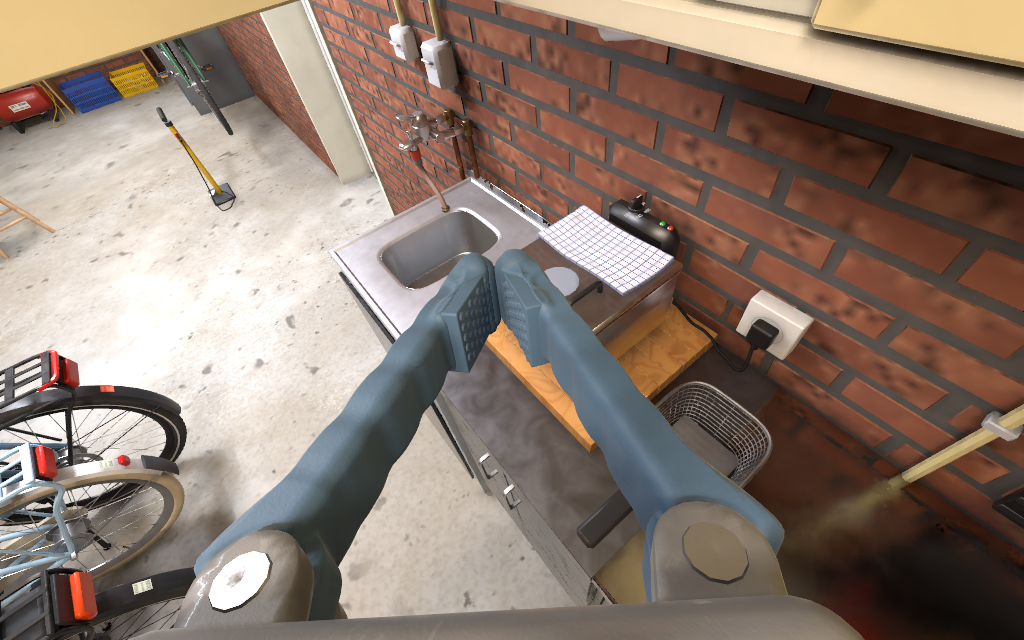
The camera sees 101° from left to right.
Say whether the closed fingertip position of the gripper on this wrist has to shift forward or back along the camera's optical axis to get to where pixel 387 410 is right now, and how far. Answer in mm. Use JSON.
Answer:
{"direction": "back", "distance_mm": 68}

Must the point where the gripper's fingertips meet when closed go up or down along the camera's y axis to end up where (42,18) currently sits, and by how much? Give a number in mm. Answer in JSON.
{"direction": "up", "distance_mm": 210}

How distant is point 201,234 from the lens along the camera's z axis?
2836mm

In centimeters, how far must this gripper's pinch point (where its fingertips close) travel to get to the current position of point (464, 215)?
106.3

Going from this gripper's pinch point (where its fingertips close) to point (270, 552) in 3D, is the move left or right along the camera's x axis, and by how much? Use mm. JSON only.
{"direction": "left", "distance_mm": 36}

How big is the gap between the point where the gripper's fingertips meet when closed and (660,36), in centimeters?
26.5

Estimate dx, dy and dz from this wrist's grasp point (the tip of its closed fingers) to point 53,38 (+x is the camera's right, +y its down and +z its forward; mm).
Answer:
(-346, -201, 146)

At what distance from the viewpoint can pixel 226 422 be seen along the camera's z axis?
1882mm

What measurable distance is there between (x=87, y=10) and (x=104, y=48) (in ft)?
0.082

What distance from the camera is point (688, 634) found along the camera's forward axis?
0.158ft

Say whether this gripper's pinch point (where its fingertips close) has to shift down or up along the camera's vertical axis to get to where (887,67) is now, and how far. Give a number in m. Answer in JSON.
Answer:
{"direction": "up", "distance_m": 0.119}

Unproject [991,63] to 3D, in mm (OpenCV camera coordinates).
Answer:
(224, -120, 196)

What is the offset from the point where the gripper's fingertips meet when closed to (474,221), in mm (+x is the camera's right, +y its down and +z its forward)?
(-100, -263, 1007)

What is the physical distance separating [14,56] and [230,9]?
0.515ft

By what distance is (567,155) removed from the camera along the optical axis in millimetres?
870

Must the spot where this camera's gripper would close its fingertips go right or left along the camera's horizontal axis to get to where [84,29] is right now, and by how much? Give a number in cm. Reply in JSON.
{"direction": "left", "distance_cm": 32.9}

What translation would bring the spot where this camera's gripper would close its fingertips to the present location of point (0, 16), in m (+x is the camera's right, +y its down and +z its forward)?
(-0.362, -0.203, 0.126)

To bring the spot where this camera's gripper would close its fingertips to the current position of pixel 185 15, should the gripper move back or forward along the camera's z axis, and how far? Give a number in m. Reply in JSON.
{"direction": "forward", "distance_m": 0.182}

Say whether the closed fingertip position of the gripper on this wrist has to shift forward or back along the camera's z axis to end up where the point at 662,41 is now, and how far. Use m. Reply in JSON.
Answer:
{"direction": "forward", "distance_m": 0.139}
